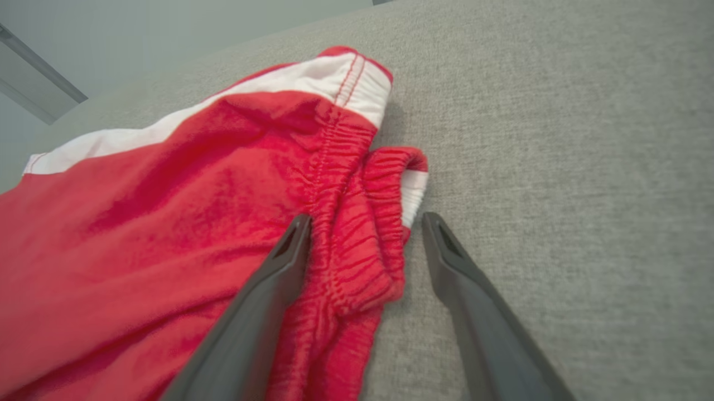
[INFO] pixel (x=478, y=114) distance from lens: 116 mm
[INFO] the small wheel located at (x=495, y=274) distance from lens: not visible
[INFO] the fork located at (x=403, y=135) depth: not in the image
[INFO] gathered waistband (x, y): (x=362, y=223)
